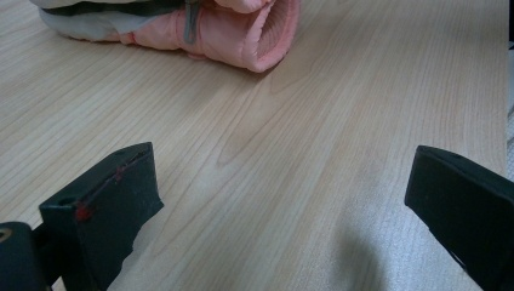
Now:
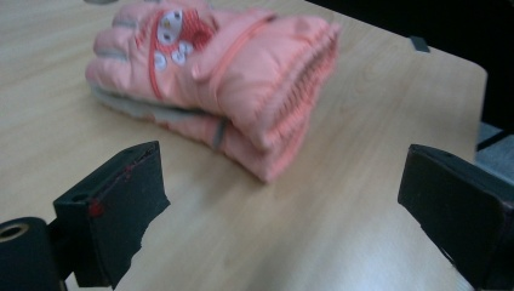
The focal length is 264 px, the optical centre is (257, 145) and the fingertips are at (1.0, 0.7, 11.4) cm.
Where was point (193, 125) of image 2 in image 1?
[160, 24]
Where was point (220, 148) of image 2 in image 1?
[197, 46]
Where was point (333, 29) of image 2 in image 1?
out of view
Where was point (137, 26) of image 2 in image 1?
out of view
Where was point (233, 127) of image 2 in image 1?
[205, 9]
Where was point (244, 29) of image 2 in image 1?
out of view
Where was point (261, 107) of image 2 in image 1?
out of view
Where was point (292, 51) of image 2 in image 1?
out of view
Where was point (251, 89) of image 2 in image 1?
out of view
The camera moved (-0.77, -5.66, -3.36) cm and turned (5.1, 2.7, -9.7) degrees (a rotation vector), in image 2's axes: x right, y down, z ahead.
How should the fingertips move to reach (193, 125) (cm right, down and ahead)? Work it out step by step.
Same point in image 1: (160, 24)
Lens distortion: small
Without the rotation = (160, 24) rotated by (-5.1, -2.7, 9.7) degrees = (169, 35)
Shift in y = 35 - 125 = -90 px
Pixels from centre = 35 - 145 = -110 px
Depth = (focal length * move down - pixels from centre * move ahead) / shift = (264 * (-5.66) - (-110) * (-3.36)) / (-90) = (-1494.24 - 369.6) / (-90) = -1863.84 / (-90) = 20.7 cm
Right of the camera = (x - centre x) * depth / focal length = (193 - 257) * 20.7 / 264 = -5.0 cm
Down from the camera = (y - centre y) * depth / focal length = (125 - 145) * 20.7 / 264 = -1.6 cm
Offset = (right, down, depth) - fingertips = (-5.0, -1.6, 20.7) - (1.0, 0.7, 11.4) = (-6.0, -2.3, 9.3) cm
Between the fingers? no
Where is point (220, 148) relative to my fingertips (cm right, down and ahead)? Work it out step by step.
Same point in image 1: (197, 46)
Lens distortion: small
Without the rotation = (197, 46) rotated by (-5.1, -2.7, 9.7) degrees = (201, 62)
Shift in y = 62 - 148 = -86 px
Pixels from centre = 62 - 145 = -83 px
Depth = (focal length * move down - pixels from centre * move ahead) / shift = (264 * (-5.66) - (-83) * (-3.36)) / (-86) = (-1494.24 - 278.88) / (-86) = -1773.12 / (-86) = 20.6 cm
Right of the camera = (x - centre x) * depth / focal length = (220 - 257) * 20.6 / 264 = -2.9 cm
Down from the camera = (y - centre y) * depth / focal length = (148 - 145) * 20.6 / 264 = 0.2 cm
Offset = (right, down, depth) - fingertips = (-2.9, 0.2, 20.6) - (1.0, 0.7, 11.4) = (-3.9, -0.5, 9.2) cm
Between the fingers? no
